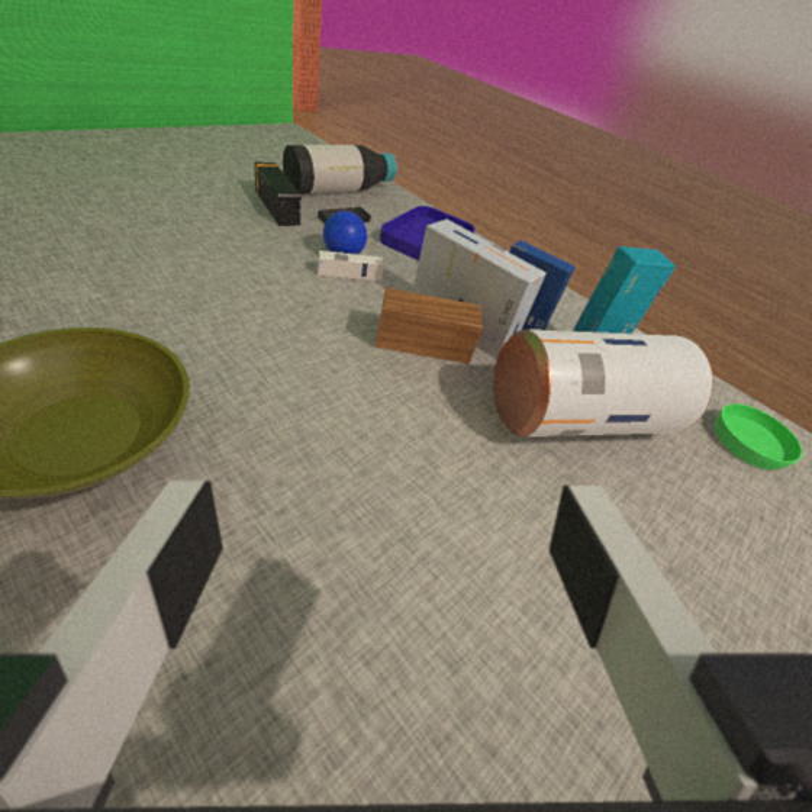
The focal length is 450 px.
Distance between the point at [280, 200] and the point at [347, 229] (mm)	84
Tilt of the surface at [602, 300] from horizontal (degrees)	90
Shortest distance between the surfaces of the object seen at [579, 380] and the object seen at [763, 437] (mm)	45
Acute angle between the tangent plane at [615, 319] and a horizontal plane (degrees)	90
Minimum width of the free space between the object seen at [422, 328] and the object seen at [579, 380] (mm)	24
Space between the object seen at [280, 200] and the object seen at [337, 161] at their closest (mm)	15
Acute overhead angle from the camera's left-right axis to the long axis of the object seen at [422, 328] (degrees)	3
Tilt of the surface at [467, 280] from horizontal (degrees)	90
